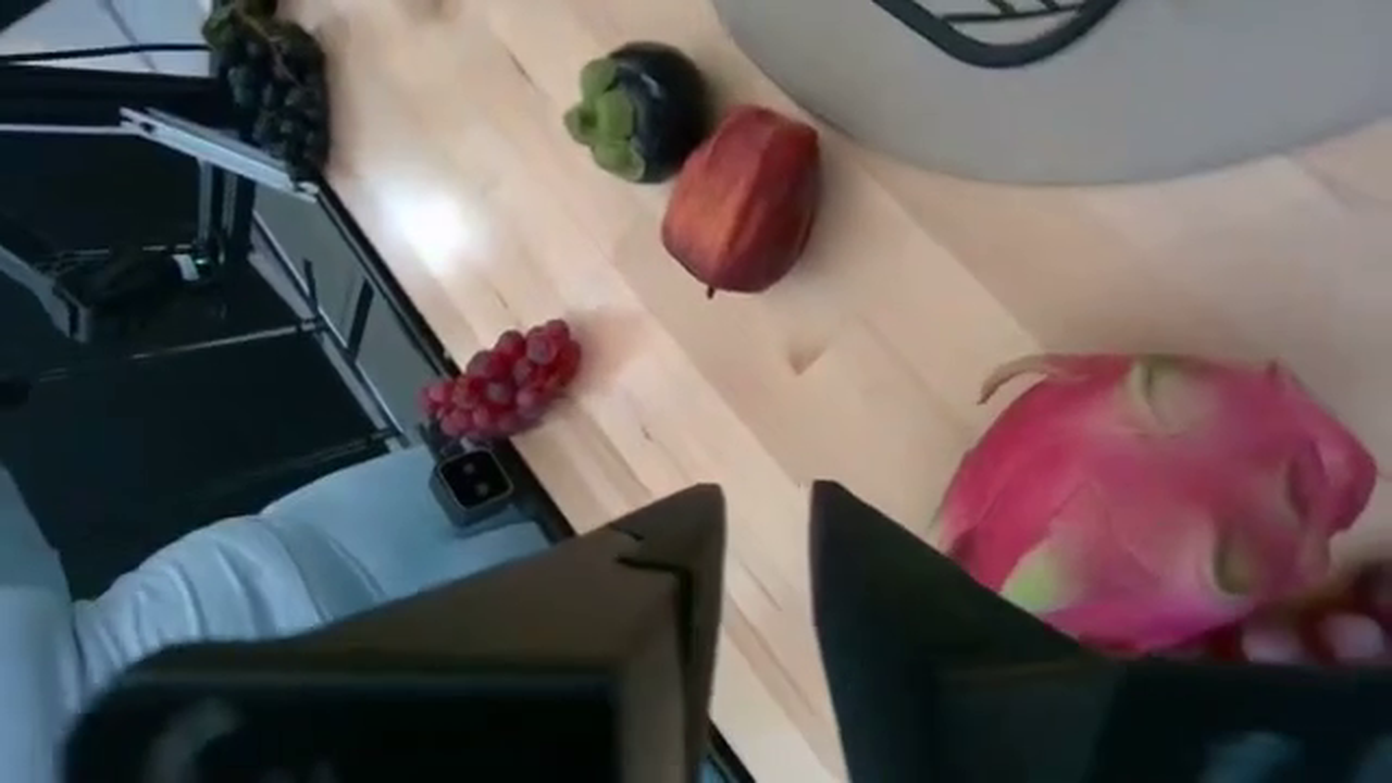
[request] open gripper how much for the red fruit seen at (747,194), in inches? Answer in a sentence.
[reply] Measured across, the red fruit seen at (747,194) comes to 2.4 inches.
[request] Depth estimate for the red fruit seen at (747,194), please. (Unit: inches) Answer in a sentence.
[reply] The camera is separated from the red fruit seen at (747,194) by 10.9 inches.
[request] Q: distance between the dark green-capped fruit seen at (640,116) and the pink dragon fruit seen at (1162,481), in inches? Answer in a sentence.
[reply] The direct distance between the dark green-capped fruit seen at (640,116) and the pink dragon fruit seen at (1162,481) works out to 9.5 inches.
